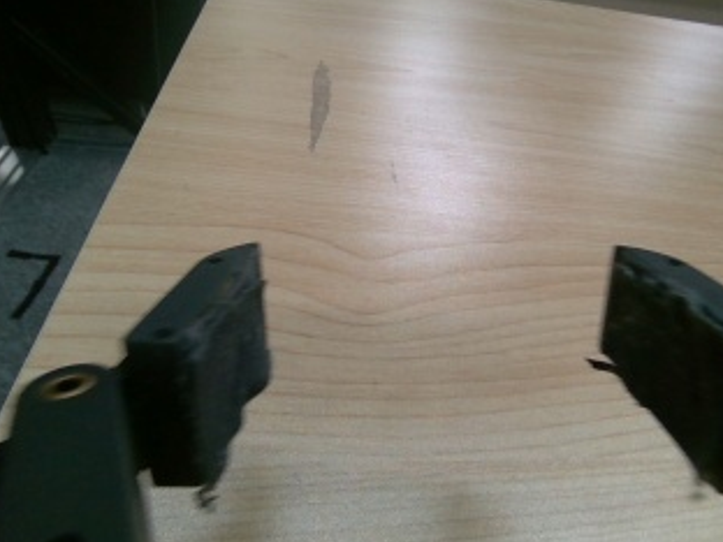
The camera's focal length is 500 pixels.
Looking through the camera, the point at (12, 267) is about 104 cm away.
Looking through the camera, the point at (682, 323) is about 8 cm away.
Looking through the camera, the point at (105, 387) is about 6 cm away.
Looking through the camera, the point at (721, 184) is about 24 cm away.
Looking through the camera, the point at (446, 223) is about 20 cm away.
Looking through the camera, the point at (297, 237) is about 18 cm away.
